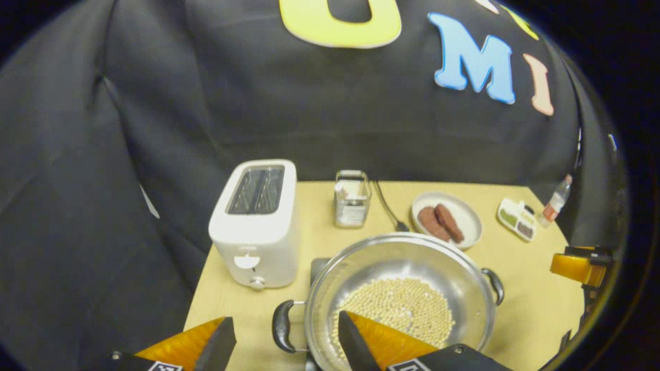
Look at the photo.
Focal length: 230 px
Relative to the camera, the spot at (243,120) sits at a depth of 51.1 centimetres.
Of the pair the spot at (239,152) and the round polished stainless-steel pot at pixel (400,306), the one farther out is the spot at (239,152).
The spot at (451,159) lies at roughly 64.9 centimetres from the camera.
The real-world distance between the spot at (243,120) and the round polished stainless-steel pot at pixel (400,306) is approximately 55.2 centimetres.
The direct distance between the smooth white two-slot toaster at pixel (256,225) and the spot at (236,142) works out to 35.3 centimetres.
As the crow flies, the spot at (239,152) to the spot at (387,225) is 43.3 centimetres.
In camera coordinates, the smooth white two-slot toaster at pixel (256,225) has a depth of 28.3 centimetres.
